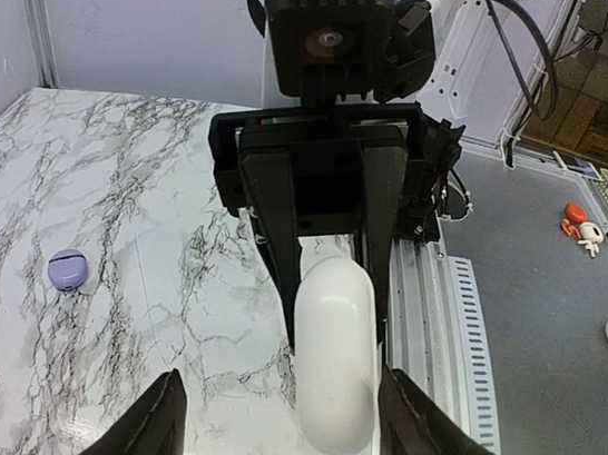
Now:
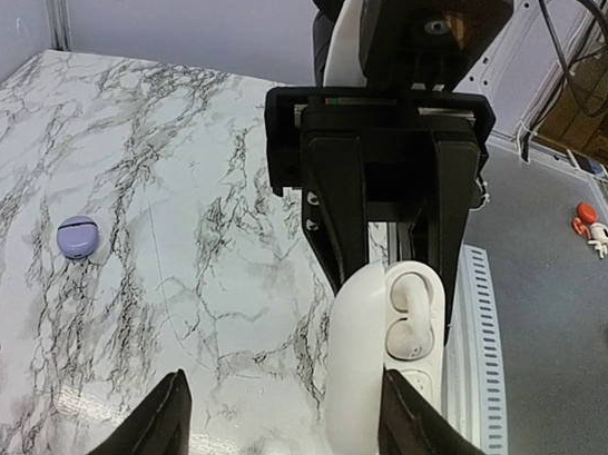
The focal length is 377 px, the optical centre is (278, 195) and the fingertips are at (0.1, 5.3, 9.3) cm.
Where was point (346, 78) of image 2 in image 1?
[281, 99]
